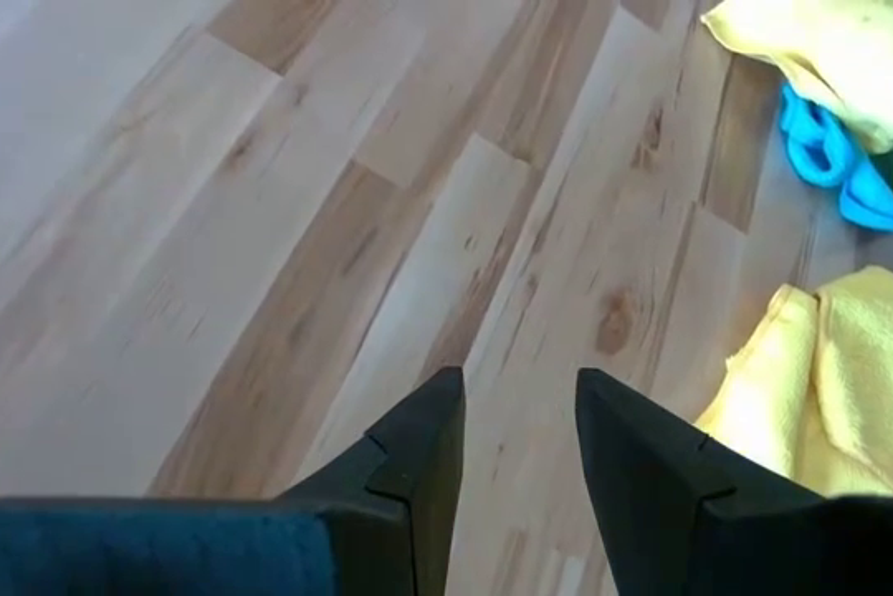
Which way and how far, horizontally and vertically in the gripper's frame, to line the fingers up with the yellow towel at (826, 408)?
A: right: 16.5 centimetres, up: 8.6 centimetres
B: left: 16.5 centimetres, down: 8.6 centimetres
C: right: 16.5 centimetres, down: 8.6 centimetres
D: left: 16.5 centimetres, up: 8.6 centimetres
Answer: C
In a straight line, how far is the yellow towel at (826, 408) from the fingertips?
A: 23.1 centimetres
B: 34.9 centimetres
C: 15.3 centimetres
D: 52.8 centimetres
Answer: A
